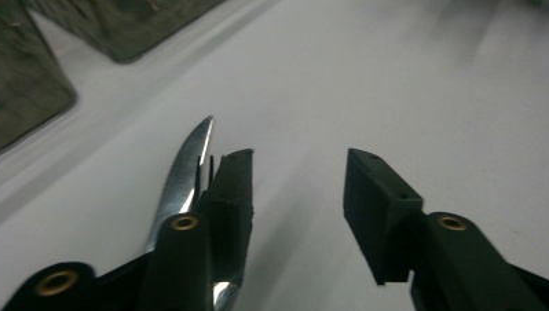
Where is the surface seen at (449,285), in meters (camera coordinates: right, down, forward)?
(0.033, 0.024, 0.055)

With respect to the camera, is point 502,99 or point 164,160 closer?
point 164,160

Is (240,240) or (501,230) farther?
(501,230)

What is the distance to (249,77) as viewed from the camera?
19.0 centimetres

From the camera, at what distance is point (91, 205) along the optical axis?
0.13 m

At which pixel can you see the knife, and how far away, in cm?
(189,163), 13.7 cm

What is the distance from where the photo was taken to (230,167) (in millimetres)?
91

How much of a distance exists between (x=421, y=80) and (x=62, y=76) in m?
0.22

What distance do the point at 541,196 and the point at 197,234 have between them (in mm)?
198

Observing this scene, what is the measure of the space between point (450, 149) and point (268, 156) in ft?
0.36

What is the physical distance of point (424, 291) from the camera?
0.219 feet

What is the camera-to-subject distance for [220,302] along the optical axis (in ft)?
0.31

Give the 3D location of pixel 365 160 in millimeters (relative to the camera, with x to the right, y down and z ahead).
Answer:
(28, 1, 91)

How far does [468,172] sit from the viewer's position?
0.17m

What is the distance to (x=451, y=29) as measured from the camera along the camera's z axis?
0.25 metres

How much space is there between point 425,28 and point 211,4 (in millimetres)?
174

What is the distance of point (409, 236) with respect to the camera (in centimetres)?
7.3

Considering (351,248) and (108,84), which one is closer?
(351,248)
